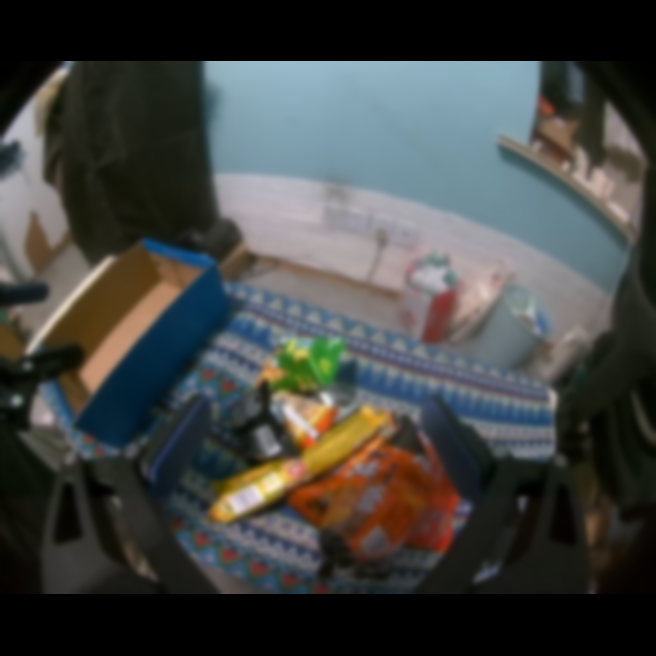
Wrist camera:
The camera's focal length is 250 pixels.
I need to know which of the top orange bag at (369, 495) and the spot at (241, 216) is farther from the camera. the spot at (241, 216)
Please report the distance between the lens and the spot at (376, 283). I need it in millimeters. 1027 mm
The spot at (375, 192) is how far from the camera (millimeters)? 754 mm
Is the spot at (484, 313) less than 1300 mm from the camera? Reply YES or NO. YES
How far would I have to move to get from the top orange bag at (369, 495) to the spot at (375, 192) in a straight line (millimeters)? 844 mm
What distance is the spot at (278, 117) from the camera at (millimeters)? 640 mm
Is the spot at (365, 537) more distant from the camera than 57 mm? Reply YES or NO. YES
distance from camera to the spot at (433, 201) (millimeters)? 693 mm
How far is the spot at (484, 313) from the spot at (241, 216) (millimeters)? 1065 mm
